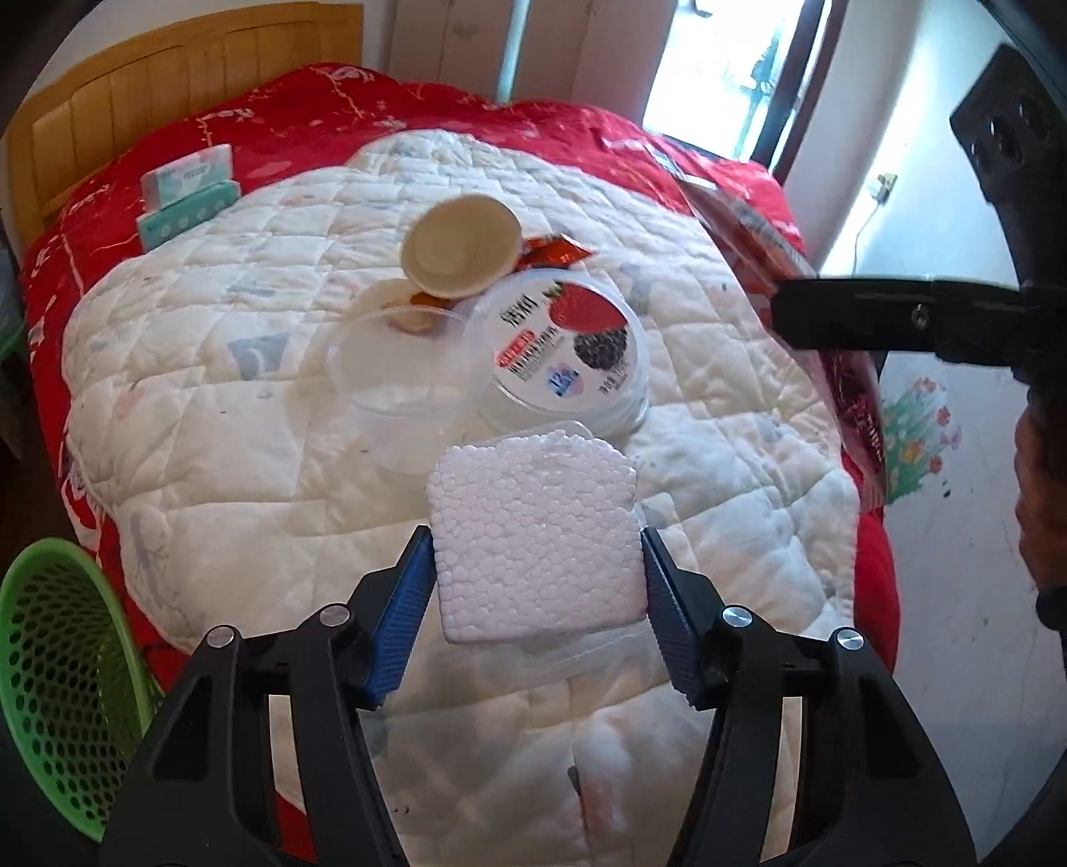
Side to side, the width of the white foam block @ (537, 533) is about 5.8 centimeters.
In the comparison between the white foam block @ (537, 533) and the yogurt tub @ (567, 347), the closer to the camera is the white foam block.
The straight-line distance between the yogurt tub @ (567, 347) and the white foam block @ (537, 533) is 10.2 centimeters.
